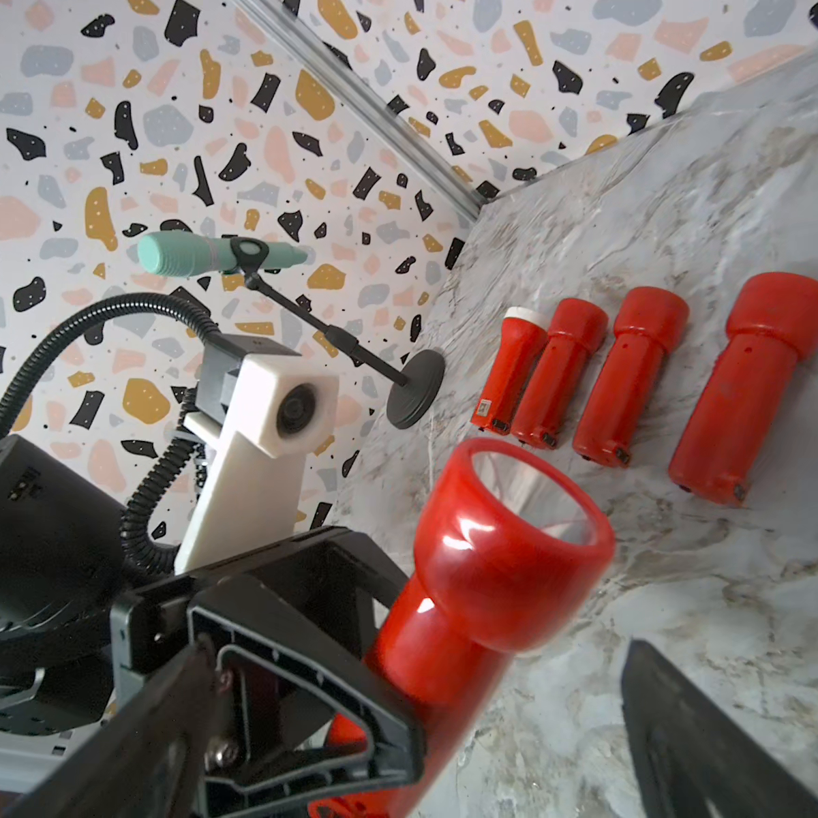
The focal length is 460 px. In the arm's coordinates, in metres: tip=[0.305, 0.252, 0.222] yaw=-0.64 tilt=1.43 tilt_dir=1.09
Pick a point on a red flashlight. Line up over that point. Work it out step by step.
Red flashlight: at (783, 311)
Spot straight below the gripper: below the picture
Error right in the picture ≈ 0.114 m
Error up in the picture ≈ 0.181 m
Picture right, in the arm's axes = (cos(yaw), sin(yaw)) = (cos(-0.64), sin(-0.64)) = (0.802, -0.597)
Picture up, in the arm's axes = (-sin(yaw), cos(yaw)) = (0.597, 0.802)
Move = error right · picture right + error up · picture up = 0.114 · (0.802, -0.597) + 0.181 · (0.597, 0.802) = (0.199, 0.077) m
Target = tip + move = (0.305, 0.252) + (0.199, 0.077) = (0.504, 0.329) m
Length of the move = √(0.199² + 0.077²) = 0.213 m
Lined up before moving (within 0.02 m)? 0.213 ≥ 0.02, so no
